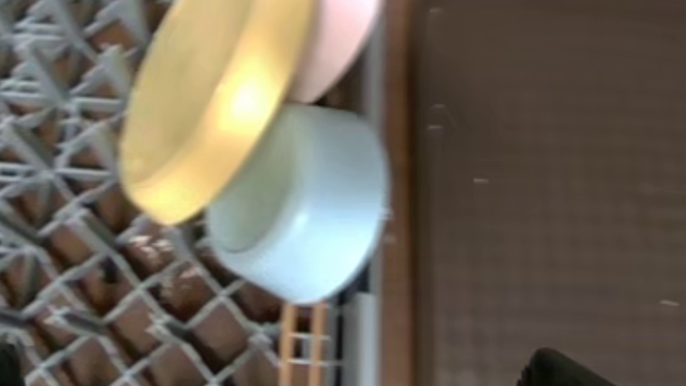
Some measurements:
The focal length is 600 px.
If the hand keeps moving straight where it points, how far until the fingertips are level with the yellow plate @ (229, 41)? 21.2 cm
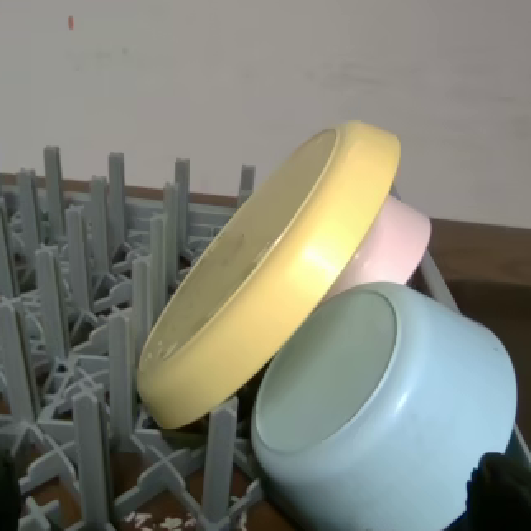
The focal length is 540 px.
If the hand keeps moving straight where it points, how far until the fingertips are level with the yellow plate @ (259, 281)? 10.6 cm
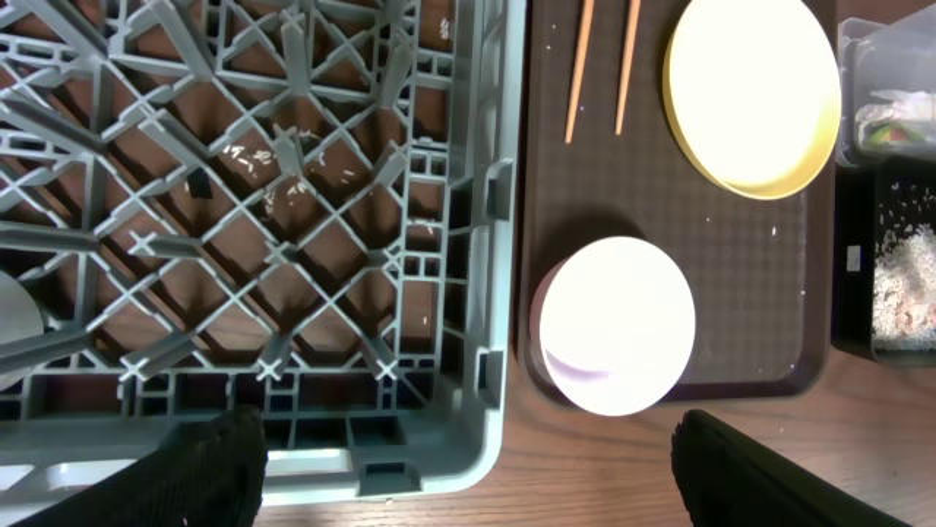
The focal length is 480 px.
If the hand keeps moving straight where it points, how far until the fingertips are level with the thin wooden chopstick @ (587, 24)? 33.3 cm
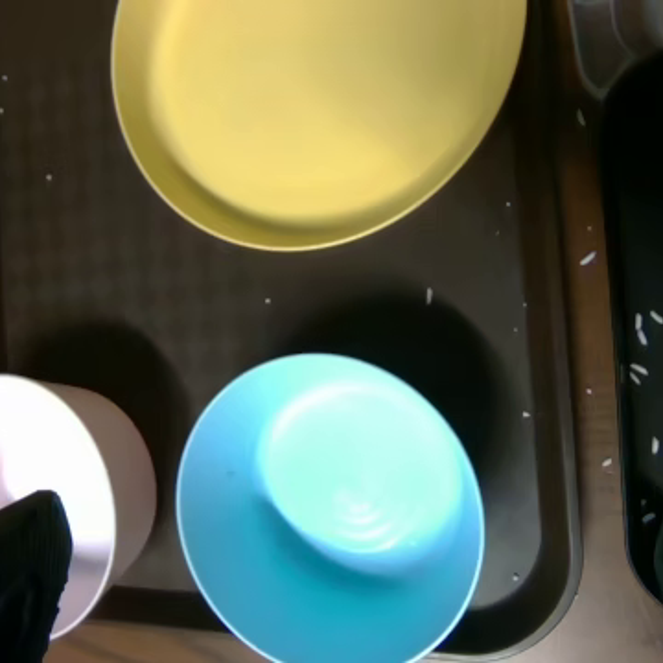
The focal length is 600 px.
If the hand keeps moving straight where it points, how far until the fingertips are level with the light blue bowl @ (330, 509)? 13.6 cm
